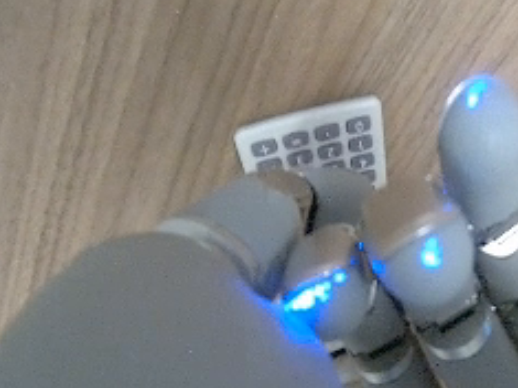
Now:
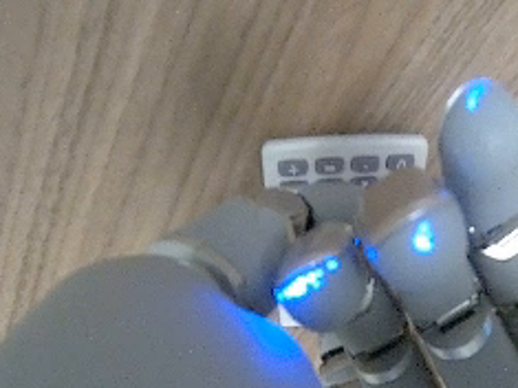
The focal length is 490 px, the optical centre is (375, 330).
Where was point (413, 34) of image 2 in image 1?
[381, 6]
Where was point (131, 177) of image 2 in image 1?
[136, 151]
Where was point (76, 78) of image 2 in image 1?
[86, 61]
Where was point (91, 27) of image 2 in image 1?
[99, 15]
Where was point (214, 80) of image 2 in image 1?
[209, 57]
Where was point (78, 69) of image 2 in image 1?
[88, 53]
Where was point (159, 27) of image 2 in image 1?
[159, 12]
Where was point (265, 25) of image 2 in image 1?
[251, 5]
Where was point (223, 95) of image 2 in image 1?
[217, 71]
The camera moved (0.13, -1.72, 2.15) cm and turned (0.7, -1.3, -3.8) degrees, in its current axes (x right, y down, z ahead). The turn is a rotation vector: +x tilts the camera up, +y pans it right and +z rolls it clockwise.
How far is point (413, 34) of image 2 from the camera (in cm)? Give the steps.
Same point in image 1: (381, 6)
Lens distortion: small, but non-square pixels can throw off triangulation
Depth by eye ≈ 14.7 cm
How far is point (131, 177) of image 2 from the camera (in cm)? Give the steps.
Same point in image 1: (136, 151)
Lens distortion: small, but non-square pixels can throw off triangulation
Depth by eye ≈ 16.3 cm
